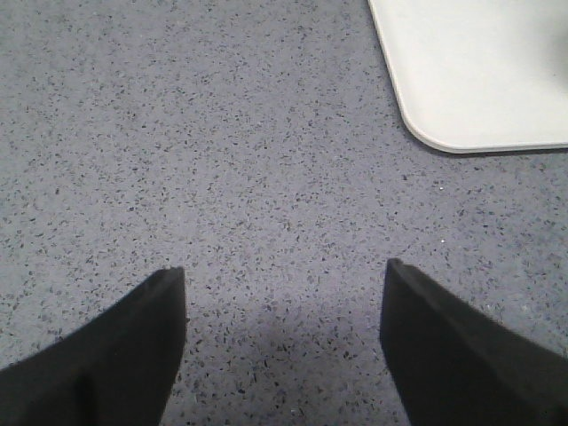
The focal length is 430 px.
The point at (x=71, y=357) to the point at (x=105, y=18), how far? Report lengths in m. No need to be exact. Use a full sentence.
Going straight from the point at (x=71, y=357) to the point at (x=105, y=18) covers 0.34 metres.
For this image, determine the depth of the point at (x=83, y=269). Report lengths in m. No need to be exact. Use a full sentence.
The range from the camera to the point at (x=83, y=269) is 0.24 metres.
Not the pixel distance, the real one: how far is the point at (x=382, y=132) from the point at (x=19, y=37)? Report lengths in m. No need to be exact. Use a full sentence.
The distance from the point at (x=382, y=132) to the point at (x=19, y=37) is 0.28 metres.
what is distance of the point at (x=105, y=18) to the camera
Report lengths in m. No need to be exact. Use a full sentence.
The point at (x=105, y=18) has a depth from the camera of 0.35 metres.
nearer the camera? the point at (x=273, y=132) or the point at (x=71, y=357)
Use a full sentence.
Comparing the point at (x=273, y=132) with the point at (x=71, y=357), the nearer to the camera is the point at (x=71, y=357).
